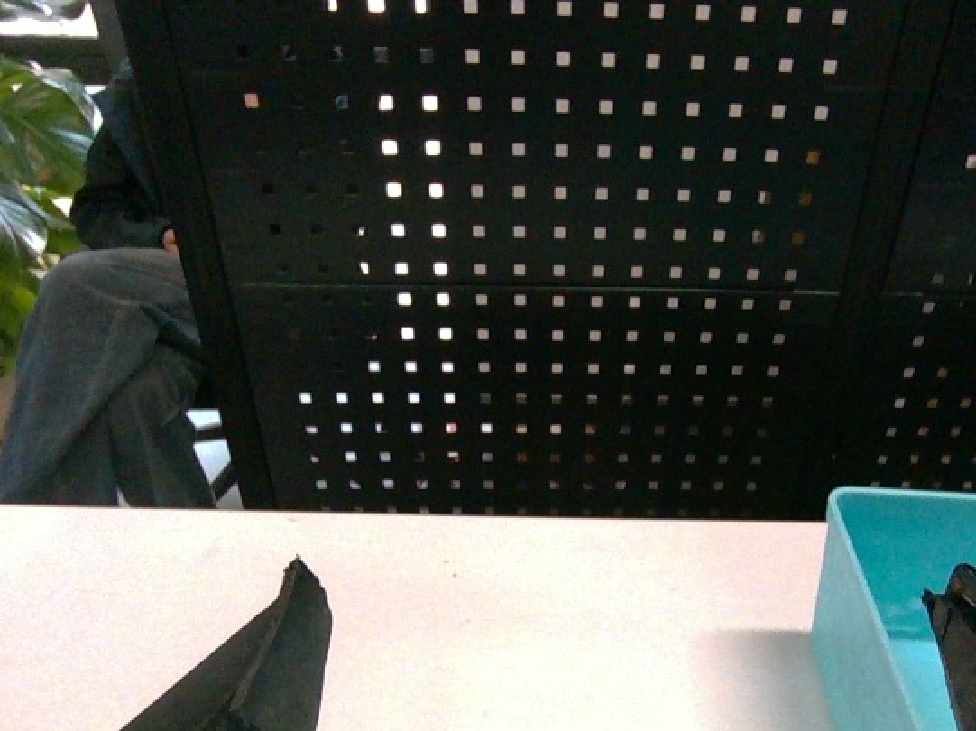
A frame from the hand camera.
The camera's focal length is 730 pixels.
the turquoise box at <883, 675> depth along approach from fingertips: 12.8 cm
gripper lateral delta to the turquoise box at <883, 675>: right: 11.7 cm
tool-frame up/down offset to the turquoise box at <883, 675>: down: 16.1 cm
